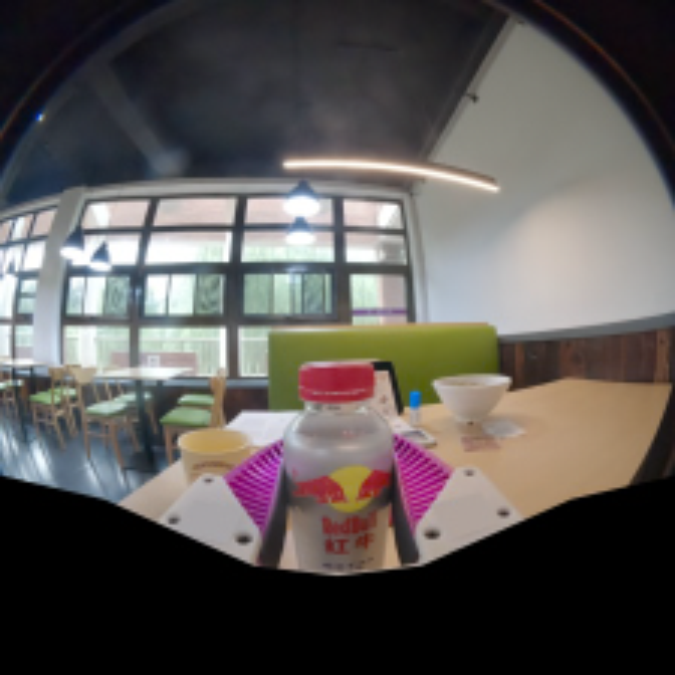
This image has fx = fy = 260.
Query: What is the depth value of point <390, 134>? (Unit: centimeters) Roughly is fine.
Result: approximately 223 cm
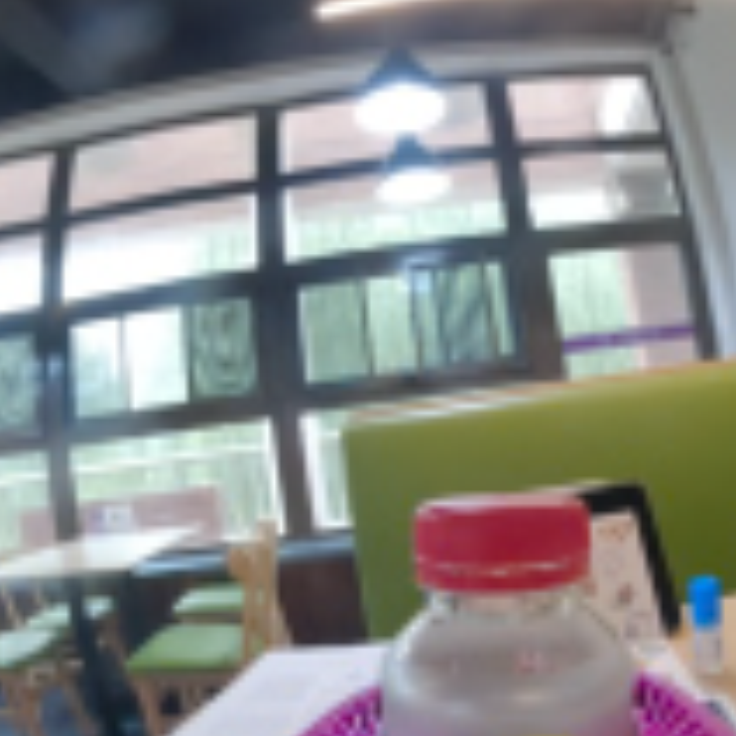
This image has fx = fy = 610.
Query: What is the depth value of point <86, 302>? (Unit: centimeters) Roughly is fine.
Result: approximately 313 cm
